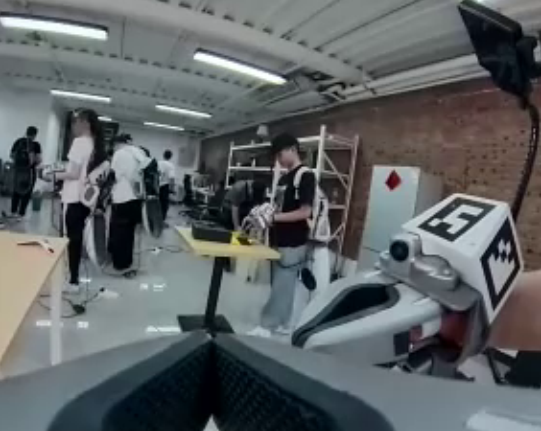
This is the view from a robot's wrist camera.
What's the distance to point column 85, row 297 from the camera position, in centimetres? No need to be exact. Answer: roughly 206 centimetres
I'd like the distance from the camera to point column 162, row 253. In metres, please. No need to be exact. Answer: roughly 3.66 metres
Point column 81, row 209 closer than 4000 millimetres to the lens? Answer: yes
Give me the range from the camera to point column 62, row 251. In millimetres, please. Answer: roughly 1022 millimetres
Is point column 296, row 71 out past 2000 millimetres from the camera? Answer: yes
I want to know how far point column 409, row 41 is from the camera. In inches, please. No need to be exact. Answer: roughly 106 inches
